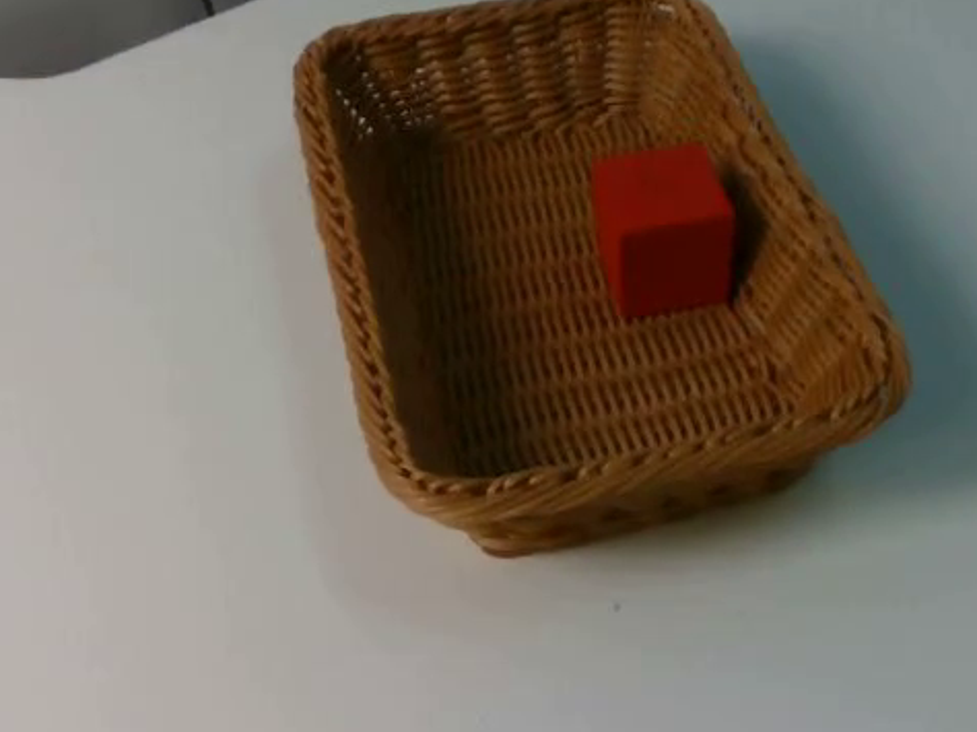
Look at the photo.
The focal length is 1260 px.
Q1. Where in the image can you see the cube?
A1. column 664, row 229

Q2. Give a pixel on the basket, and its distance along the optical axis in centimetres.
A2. column 629, row 508, 48.4 cm

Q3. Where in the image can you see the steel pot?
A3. not visible

